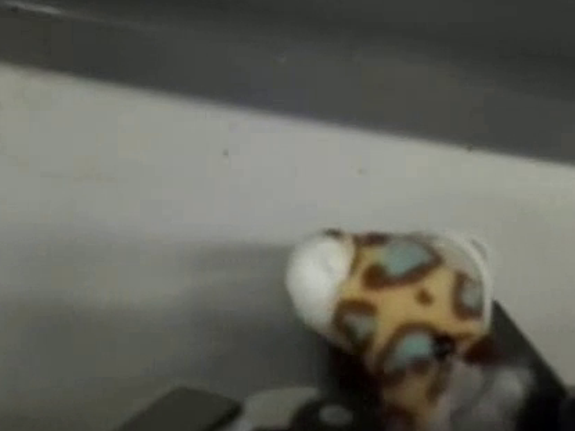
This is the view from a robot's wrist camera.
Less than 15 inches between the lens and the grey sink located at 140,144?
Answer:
Yep.
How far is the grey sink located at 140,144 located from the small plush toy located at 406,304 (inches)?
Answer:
About 2.1 inches.
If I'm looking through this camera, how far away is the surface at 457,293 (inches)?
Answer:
About 5.8 inches.
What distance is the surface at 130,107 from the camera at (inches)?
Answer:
About 6.5 inches.
